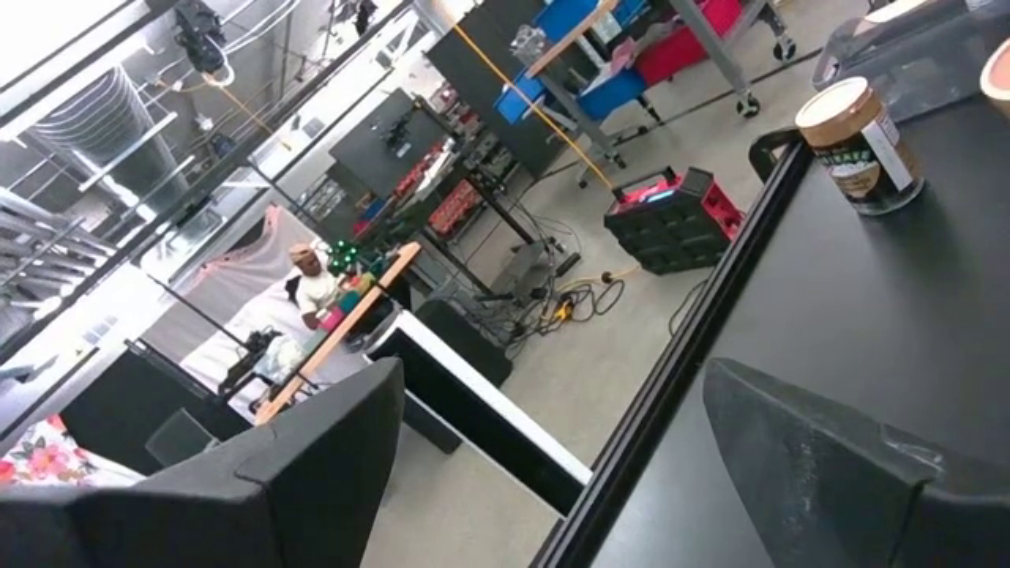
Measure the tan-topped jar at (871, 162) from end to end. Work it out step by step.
True size: about 12.2 cm
Opposite edges: (824, 91), (901, 207)
Apparent size = sqrt((901 - 824)^2 + (207 - 91)^2) = 139 px
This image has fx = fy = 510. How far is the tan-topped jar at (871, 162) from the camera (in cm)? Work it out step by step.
Depth = focal length * true size / apparent size = 510 * 12.2 / 139 = 44.8 cm
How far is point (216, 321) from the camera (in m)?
3.323
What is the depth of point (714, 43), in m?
2.712
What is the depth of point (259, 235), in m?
3.521
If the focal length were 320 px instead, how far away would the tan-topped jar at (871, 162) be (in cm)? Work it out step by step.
Depth = focal length * true size / apparent size = 320 * 12.2 / 139 = 28.1 cm
